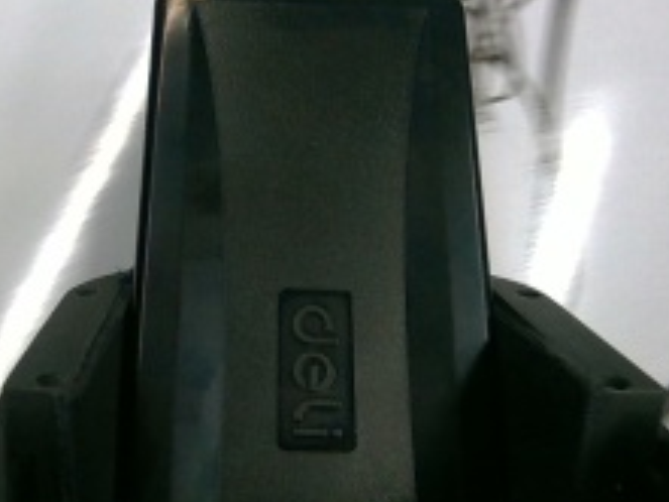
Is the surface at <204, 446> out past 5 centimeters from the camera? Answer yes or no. yes
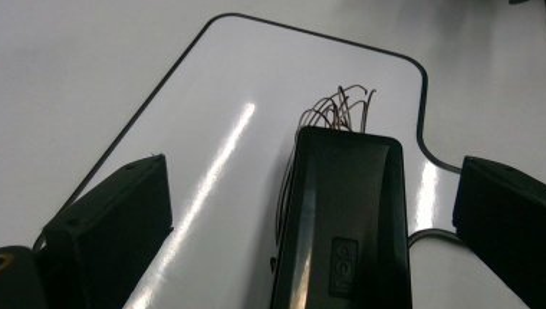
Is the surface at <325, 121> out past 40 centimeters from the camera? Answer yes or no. no
